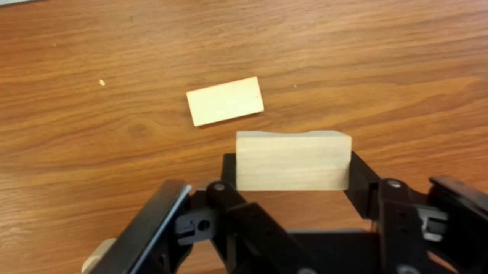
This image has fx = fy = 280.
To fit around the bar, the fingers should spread 30 millimetres.
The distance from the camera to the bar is 232 millimetres.
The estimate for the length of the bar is 60 millimetres.
